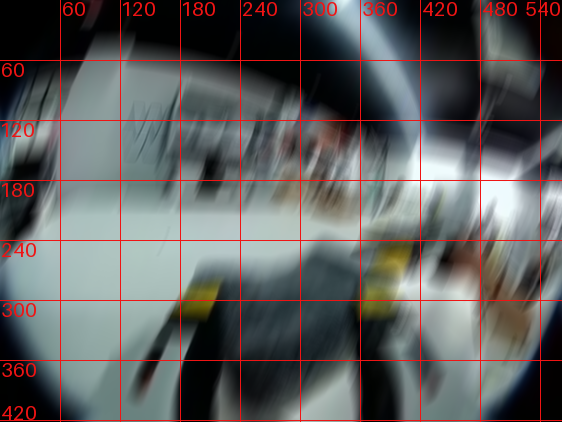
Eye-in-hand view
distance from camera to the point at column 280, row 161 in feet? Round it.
10
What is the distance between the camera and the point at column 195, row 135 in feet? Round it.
6
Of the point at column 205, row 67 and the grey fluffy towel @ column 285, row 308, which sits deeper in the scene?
point at column 205, row 67
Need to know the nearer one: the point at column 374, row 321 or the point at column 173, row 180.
point at column 374, row 321
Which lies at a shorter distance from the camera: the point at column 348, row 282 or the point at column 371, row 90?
point at column 348, row 282
